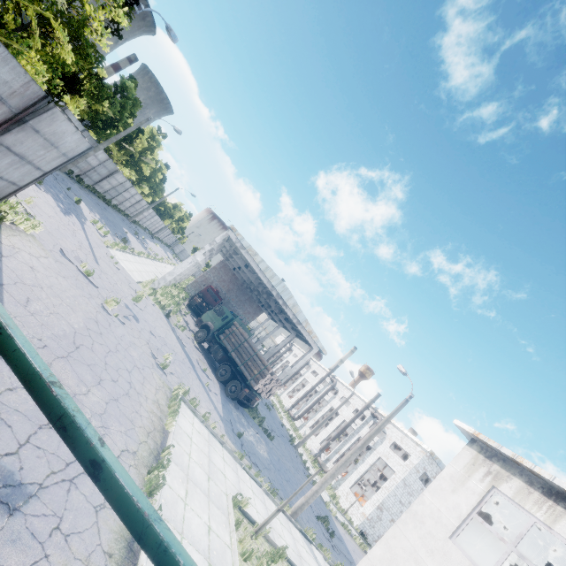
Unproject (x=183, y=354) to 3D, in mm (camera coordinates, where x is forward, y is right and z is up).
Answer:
(17672, -6213, -4446)

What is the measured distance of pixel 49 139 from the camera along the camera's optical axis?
9.03 meters

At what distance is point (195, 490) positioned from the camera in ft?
27.4

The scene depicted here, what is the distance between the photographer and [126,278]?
60.3 ft

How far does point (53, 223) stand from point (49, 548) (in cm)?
1378

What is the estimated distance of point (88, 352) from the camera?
27.8 ft

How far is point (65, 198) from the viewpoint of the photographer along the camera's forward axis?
18.8 m

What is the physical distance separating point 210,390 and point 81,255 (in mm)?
10187

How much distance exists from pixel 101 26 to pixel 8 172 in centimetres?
593

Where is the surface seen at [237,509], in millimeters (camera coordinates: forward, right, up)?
(9820, -1580, -7872)

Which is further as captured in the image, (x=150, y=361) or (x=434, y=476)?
(x=434, y=476)

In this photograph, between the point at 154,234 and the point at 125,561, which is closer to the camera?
the point at 125,561

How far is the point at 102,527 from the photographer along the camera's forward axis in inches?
197

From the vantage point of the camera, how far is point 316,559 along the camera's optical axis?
520 inches

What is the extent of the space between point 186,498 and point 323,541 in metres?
13.2

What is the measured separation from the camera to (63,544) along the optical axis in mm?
4266

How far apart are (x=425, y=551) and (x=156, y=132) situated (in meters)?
46.2

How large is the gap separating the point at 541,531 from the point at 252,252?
21.8 m

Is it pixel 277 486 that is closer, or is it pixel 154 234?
pixel 277 486

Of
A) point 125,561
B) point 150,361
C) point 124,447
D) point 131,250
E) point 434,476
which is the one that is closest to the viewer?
point 125,561

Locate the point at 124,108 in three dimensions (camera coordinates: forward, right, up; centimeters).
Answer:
(2794, -1567, 1724)

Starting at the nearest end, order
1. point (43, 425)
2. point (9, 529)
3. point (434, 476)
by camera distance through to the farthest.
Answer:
point (9, 529)
point (43, 425)
point (434, 476)

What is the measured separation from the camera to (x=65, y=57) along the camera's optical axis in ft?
29.9
